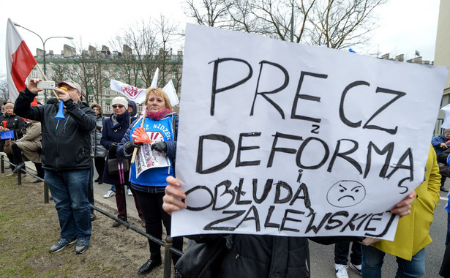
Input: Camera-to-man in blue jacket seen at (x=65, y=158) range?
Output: Roughly 2.88 m from the viewpoint.
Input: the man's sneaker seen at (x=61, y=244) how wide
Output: About 0.10 m.
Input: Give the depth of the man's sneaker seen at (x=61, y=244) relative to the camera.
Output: 3.08 m from the camera.
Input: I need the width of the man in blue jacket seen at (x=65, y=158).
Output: I'd estimate 0.47 m.
